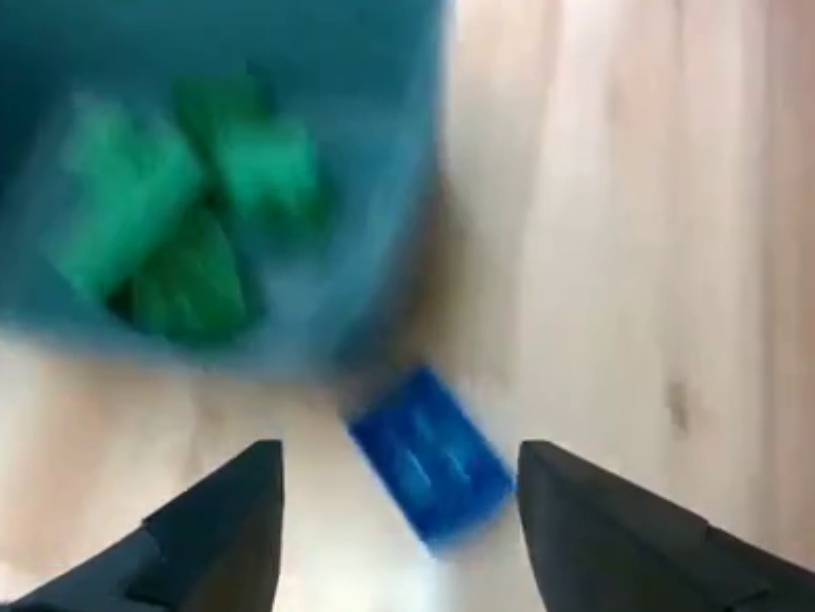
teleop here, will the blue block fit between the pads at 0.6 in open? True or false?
false

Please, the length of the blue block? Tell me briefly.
The true length of the blue block, not its pixel size, is 1.9 in.

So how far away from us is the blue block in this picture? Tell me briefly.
The range from the camera to the blue block is 8.1 in.

